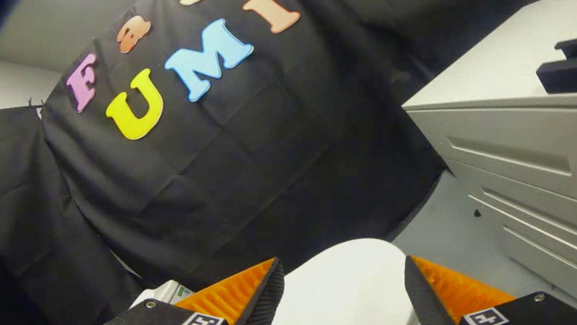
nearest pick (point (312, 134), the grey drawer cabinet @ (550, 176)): the grey drawer cabinet @ (550, 176)
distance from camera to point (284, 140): 1.089 m
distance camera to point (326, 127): 1.105 m
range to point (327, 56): 1.104 m
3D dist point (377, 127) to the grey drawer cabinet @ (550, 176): 0.997 m
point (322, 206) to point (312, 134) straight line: 0.367 m
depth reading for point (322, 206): 1.101 m
